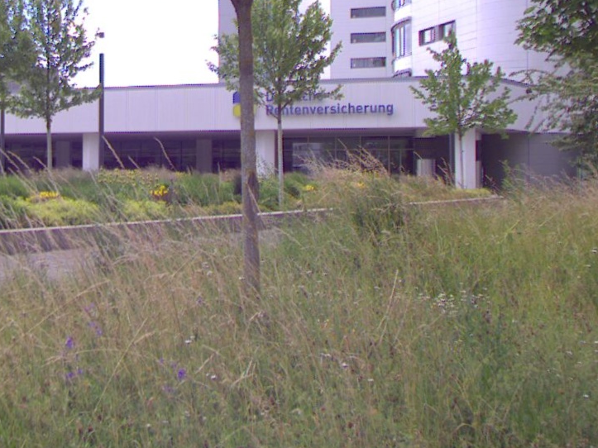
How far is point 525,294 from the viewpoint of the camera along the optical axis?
23.0 feet

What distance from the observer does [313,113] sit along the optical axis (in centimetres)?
4324

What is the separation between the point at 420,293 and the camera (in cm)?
717

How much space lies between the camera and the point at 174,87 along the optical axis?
43656 millimetres

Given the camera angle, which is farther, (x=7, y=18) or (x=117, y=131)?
(x=117, y=131)

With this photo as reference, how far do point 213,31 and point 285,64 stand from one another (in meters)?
2.13

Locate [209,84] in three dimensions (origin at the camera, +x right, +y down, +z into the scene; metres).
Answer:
(-4.68, -7.08, 43.51)

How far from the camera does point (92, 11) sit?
22.3 m

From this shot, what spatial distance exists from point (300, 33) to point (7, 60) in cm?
752

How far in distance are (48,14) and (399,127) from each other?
27747 mm

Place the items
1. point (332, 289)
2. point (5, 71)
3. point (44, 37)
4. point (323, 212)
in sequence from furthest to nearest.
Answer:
1. point (44, 37)
2. point (5, 71)
3. point (323, 212)
4. point (332, 289)

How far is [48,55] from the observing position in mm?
21668

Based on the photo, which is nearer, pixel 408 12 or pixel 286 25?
pixel 286 25

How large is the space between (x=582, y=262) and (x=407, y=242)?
1.48 m

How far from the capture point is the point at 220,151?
199 ft

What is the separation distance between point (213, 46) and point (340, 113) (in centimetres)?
2219

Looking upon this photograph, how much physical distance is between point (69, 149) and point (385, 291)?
4968 cm

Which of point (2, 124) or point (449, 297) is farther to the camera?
point (2, 124)

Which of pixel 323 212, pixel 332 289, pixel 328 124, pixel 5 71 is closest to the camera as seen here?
pixel 332 289

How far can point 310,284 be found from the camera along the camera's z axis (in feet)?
22.8

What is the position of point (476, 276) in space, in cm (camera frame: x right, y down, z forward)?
(142, 41, 752)

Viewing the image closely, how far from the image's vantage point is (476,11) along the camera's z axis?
50.4 m

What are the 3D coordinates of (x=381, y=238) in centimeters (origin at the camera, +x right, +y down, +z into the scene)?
(76, 13, 852)
